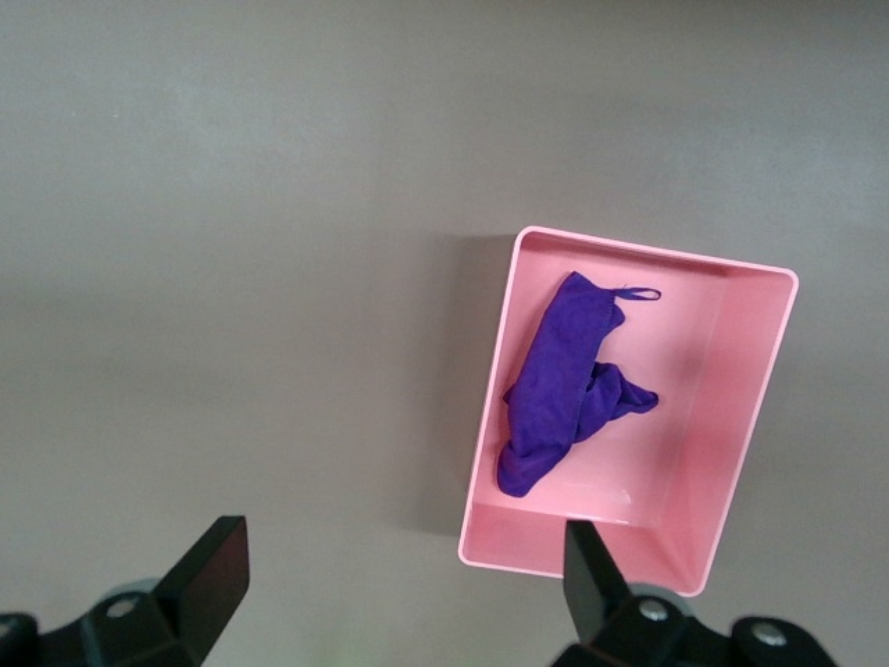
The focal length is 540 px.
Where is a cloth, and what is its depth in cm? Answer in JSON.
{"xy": [557, 388], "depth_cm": 53.3}
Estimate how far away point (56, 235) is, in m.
0.549
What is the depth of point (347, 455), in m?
0.598
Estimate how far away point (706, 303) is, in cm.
54.9
